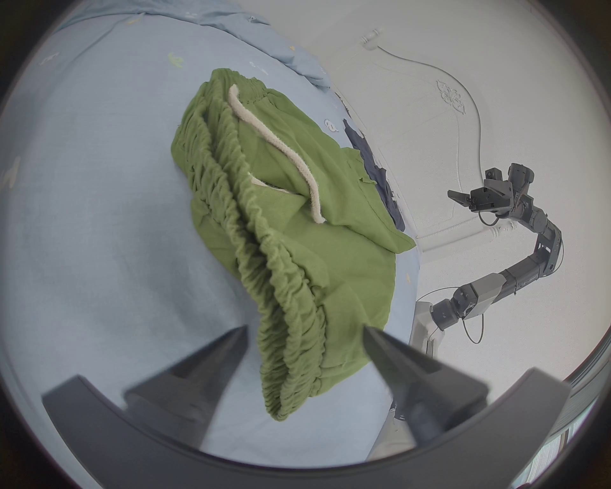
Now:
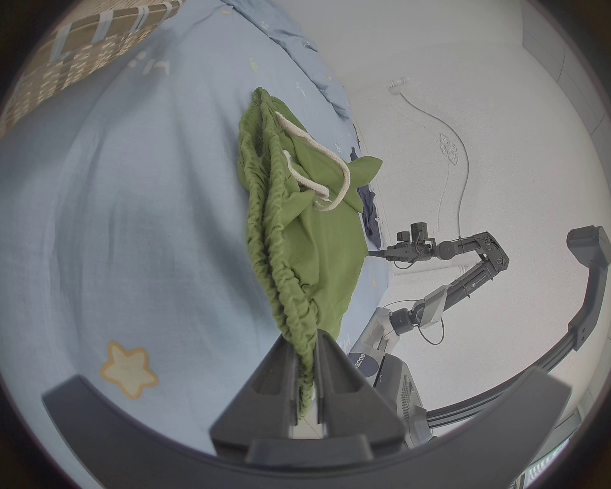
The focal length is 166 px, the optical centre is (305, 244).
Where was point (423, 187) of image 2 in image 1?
[434, 146]
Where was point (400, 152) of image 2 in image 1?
[398, 112]
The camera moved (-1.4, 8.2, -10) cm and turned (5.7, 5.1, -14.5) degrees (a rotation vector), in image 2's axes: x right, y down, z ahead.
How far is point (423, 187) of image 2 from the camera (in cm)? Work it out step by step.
Match in image 1: (434, 146)
Lens distortion: too large to triangulate
Depth by eye: about 80.6 cm
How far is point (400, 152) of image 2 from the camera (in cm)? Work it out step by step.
Match in image 1: (398, 112)
Lens distortion: too large to triangulate
Depth by eye: about 87.0 cm
